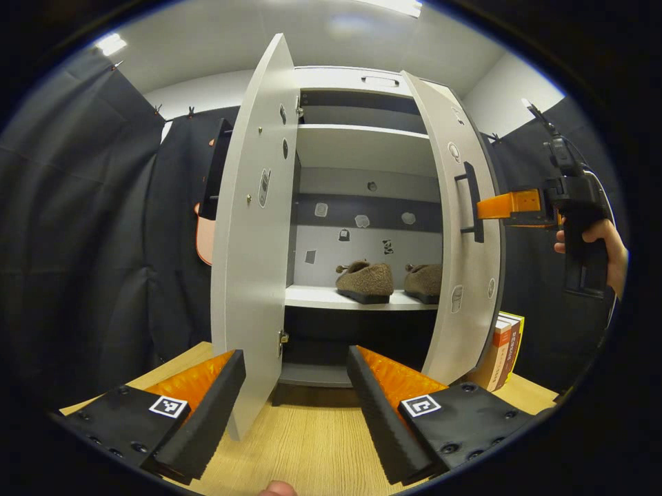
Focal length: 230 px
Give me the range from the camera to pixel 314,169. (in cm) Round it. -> 71 centimetres
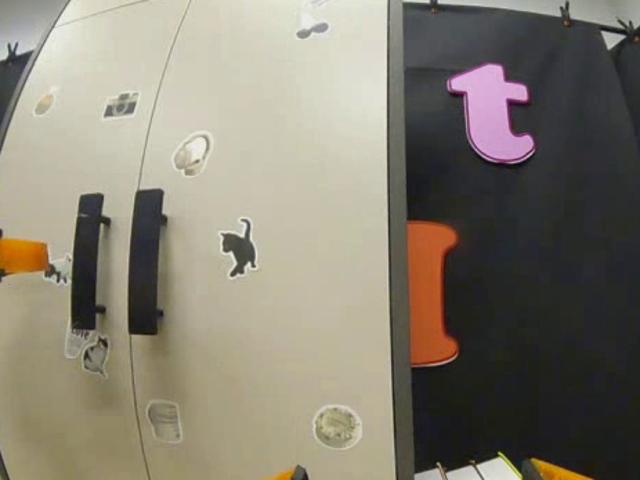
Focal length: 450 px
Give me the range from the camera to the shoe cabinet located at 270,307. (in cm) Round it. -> 39 centimetres
